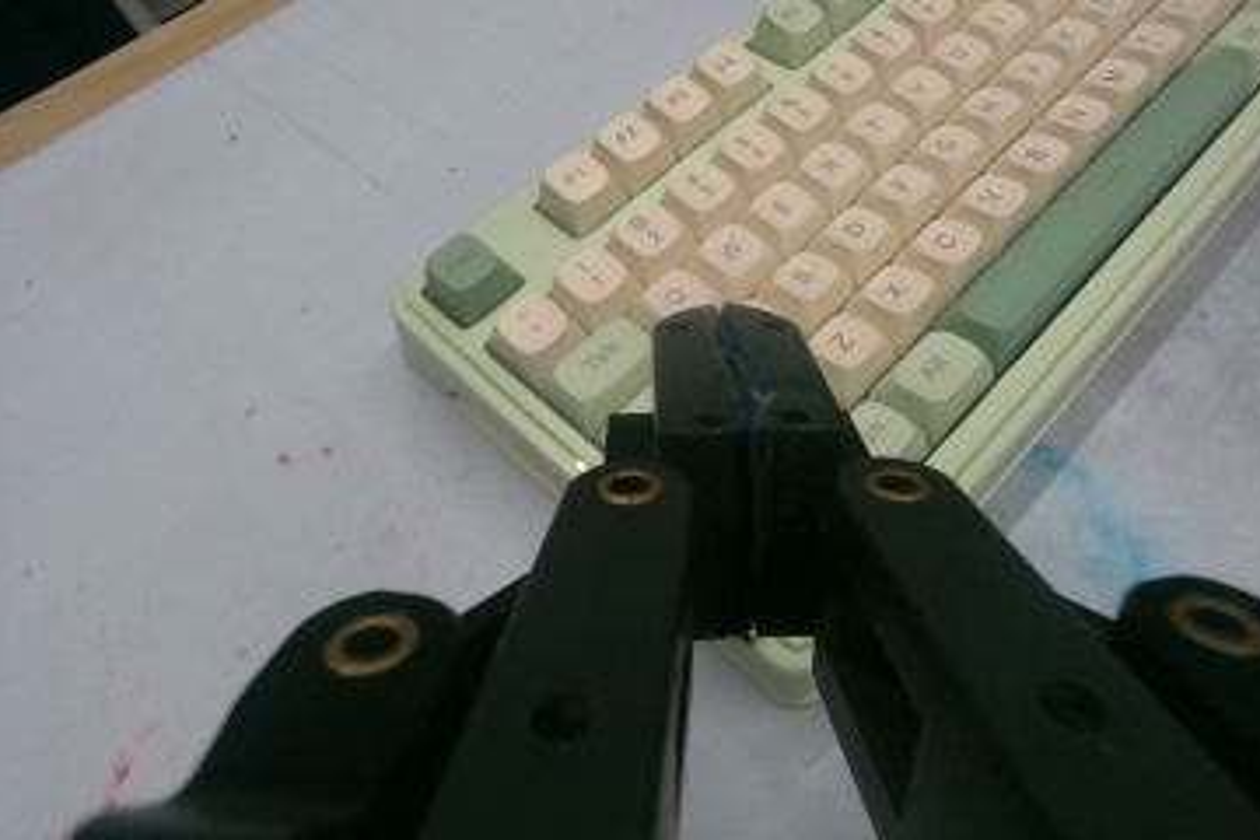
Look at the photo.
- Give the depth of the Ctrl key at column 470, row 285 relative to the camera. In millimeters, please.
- About 182 mm.
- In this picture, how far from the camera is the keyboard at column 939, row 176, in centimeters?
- About 19.1 cm.
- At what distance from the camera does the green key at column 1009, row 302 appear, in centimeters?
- About 16.6 cm.
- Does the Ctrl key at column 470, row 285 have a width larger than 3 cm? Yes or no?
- No.
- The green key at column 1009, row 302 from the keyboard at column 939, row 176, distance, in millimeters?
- About 44 mm.
